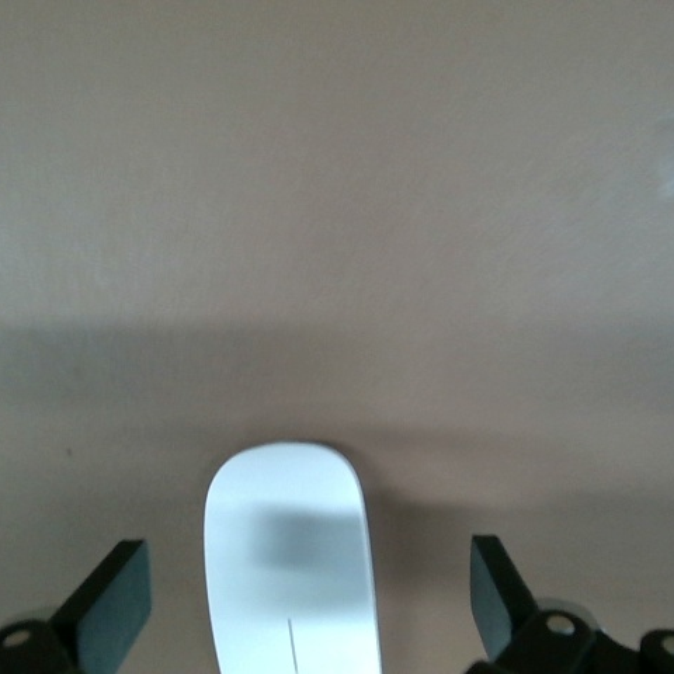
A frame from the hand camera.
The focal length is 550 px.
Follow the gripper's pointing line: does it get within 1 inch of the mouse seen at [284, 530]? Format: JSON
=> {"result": true}
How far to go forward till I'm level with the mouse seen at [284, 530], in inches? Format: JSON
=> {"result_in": 1.1}
